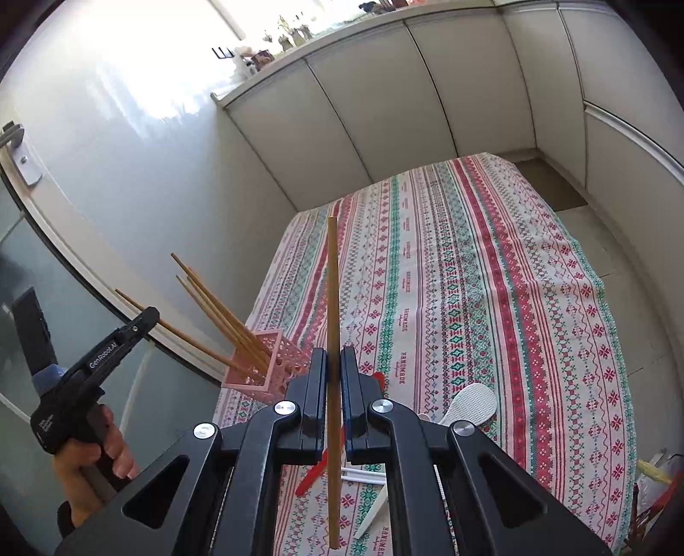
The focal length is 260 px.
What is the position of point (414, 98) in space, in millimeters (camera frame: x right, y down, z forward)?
(303, -723, 772)

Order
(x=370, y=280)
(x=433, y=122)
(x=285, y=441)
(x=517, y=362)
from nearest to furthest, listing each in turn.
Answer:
1. (x=285, y=441)
2. (x=517, y=362)
3. (x=370, y=280)
4. (x=433, y=122)

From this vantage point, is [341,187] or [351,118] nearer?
[351,118]

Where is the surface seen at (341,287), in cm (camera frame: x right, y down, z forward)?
(1.2, -0.2, 45.3)

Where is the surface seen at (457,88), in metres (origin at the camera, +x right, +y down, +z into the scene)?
(0.469, -0.762, 0.696)

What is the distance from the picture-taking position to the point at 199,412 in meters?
0.470

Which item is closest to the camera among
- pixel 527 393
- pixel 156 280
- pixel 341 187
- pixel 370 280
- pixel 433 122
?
pixel 527 393

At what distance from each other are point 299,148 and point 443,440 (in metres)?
1.161

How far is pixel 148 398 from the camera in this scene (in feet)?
1.207

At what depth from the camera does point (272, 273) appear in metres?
0.588

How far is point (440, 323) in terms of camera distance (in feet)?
1.026

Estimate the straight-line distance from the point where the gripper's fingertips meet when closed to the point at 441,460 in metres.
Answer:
0.076

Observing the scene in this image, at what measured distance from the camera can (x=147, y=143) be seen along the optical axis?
21.14 inches

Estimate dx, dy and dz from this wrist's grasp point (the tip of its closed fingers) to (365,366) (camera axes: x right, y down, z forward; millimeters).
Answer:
(40, 65, 202)

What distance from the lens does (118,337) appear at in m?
0.153

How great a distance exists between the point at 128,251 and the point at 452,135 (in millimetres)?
1177

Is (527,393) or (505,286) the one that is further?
(505,286)

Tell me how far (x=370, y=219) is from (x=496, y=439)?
467 millimetres

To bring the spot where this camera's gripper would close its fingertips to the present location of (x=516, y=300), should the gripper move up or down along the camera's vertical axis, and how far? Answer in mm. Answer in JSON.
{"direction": "up", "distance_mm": 22}

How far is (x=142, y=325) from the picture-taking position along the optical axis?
0.204m

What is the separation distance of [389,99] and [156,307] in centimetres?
101.0

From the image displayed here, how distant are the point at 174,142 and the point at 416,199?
0.755m

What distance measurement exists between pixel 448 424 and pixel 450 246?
27.5cm

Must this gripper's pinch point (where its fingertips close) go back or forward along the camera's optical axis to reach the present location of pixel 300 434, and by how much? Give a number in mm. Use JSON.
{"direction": "back", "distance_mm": 54}

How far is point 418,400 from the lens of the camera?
27.1 centimetres

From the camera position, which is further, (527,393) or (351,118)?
(351,118)

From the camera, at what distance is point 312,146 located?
0.999 metres
